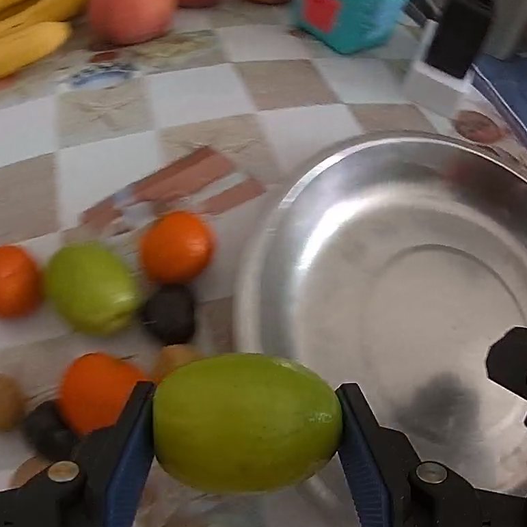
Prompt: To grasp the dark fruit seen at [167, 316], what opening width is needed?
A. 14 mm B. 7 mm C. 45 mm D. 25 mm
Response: D

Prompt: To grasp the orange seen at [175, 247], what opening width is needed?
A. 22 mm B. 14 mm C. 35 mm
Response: C

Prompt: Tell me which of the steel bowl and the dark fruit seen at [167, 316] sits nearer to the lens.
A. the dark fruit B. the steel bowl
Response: A

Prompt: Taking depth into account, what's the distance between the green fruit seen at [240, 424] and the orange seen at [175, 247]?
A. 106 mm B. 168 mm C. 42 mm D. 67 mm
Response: A

